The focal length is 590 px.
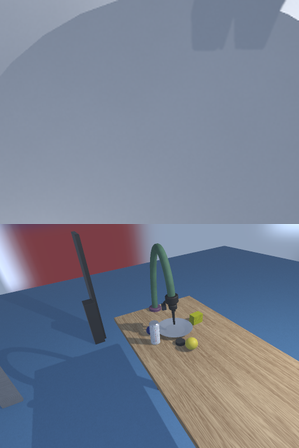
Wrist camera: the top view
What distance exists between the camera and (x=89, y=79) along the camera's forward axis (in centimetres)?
15.3

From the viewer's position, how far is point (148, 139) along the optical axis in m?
0.156

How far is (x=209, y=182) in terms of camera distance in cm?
15.8

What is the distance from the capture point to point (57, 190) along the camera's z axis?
0.158 meters

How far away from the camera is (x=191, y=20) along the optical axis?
151mm

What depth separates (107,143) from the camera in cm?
15.6

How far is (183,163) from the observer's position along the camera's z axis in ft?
0.515

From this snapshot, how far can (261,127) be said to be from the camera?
15.5 cm

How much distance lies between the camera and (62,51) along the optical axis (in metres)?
0.152
